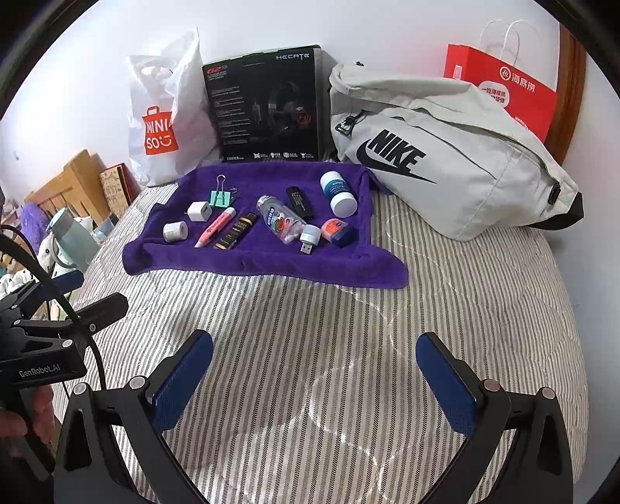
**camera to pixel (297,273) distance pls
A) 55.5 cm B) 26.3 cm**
B

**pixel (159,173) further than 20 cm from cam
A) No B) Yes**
B

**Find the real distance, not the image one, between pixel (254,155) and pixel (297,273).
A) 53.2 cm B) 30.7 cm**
B

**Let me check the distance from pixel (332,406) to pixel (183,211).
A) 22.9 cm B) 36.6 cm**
B

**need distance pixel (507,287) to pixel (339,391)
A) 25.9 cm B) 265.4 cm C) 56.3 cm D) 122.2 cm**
A

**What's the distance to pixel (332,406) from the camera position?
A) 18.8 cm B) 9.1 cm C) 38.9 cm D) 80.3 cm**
A

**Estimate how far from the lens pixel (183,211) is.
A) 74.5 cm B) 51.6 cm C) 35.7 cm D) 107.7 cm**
C

